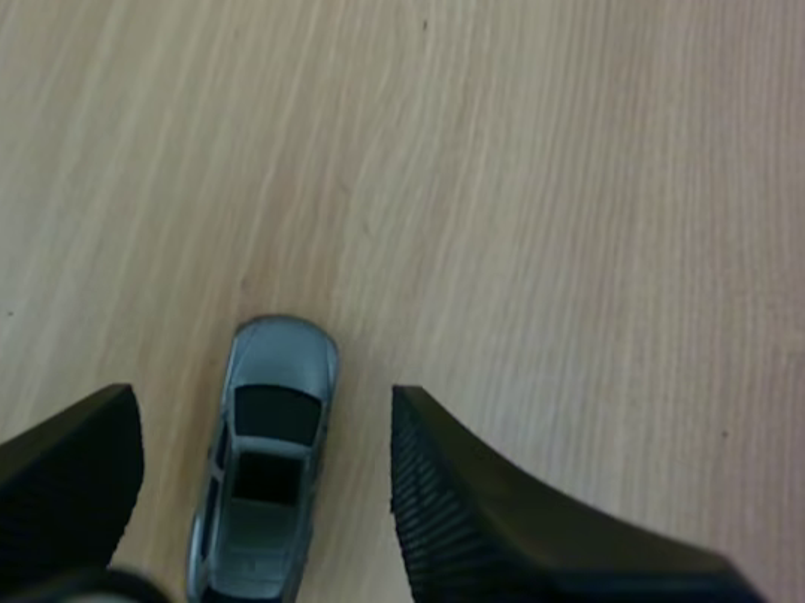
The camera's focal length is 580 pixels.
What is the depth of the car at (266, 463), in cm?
12.8
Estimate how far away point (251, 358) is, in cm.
13.5
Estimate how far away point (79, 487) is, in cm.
9.7
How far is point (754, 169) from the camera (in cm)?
17.9
